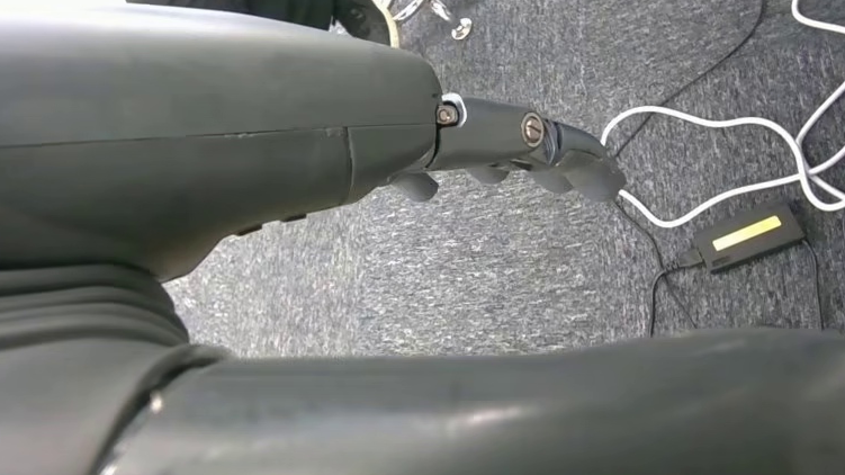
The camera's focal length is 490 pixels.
Estimate the small black power adapter's real width, not how big it looks in the image.
Answer:
4.3 centimeters.
What is the distance between the camera and the small black power adapter?
Answer:
44.2 centimeters.
